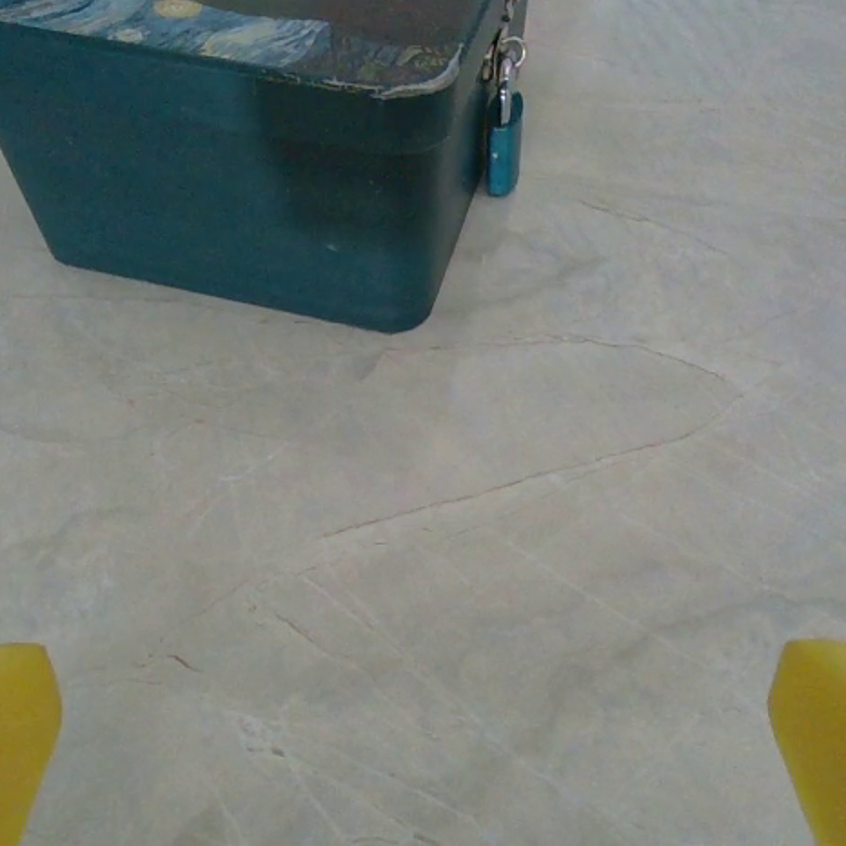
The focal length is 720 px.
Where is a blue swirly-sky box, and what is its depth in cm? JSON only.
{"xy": [236, 193], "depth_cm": 17.7}
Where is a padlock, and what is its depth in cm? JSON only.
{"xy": [503, 142], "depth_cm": 23.1}
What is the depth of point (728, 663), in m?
0.149
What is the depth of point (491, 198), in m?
0.244
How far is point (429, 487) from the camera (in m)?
0.174
